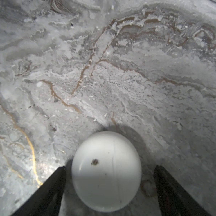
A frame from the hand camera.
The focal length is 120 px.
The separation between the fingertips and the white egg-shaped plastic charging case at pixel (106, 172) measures 1.6 cm.
